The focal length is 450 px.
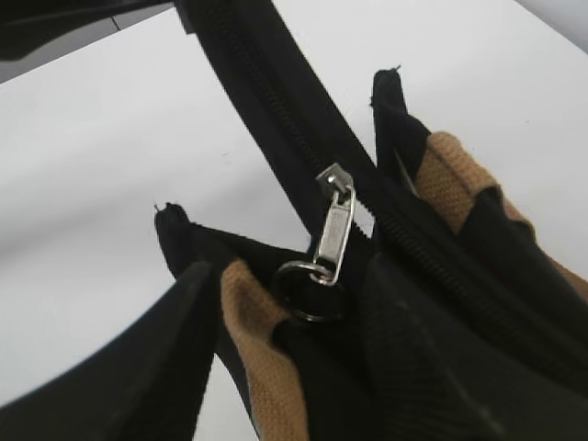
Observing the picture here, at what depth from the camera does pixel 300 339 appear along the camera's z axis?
0.120m

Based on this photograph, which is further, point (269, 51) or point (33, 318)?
point (33, 318)

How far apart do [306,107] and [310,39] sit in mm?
351

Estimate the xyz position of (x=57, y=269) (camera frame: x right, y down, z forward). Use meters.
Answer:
(-0.195, 0.054, 0.371)

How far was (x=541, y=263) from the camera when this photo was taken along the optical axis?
113 mm

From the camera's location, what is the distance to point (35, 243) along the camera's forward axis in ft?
1.283

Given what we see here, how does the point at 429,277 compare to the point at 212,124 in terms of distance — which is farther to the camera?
the point at 212,124

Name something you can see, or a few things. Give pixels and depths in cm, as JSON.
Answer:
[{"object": "zipper", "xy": [333, 234], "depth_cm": 12.1}]

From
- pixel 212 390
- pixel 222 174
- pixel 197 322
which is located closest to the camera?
pixel 197 322

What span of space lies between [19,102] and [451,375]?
55.6 cm

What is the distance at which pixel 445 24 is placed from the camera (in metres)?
0.410

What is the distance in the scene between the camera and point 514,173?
1.047ft

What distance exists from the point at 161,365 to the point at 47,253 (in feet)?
1.183

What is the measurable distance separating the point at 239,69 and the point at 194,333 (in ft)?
0.220

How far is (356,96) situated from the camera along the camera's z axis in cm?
39.2

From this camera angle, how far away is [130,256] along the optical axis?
359 millimetres

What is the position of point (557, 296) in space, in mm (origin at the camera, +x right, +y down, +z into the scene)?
(63, 22, 110)

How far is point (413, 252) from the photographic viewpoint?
0.390 ft
